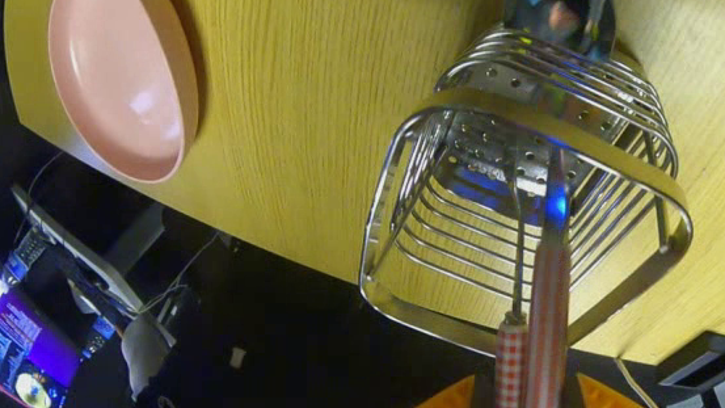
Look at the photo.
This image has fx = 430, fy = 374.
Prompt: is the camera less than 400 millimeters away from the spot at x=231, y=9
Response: yes

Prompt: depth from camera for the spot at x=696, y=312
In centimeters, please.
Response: 20.9 centimeters

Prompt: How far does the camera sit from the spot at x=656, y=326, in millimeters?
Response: 234 millimeters

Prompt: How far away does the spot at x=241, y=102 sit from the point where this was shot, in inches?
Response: 10.4 inches

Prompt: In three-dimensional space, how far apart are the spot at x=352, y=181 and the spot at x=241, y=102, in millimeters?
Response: 94 millimeters

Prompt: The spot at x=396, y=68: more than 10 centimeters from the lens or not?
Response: yes

